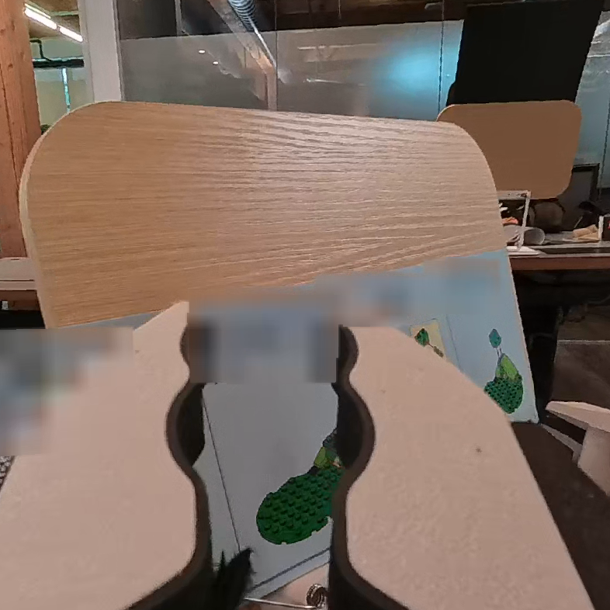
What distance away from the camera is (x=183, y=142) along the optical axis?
10.91 inches

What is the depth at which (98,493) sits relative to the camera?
78 millimetres

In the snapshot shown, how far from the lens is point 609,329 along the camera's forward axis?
3969 mm

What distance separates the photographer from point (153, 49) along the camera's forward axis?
377.0cm

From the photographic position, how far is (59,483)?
79 mm
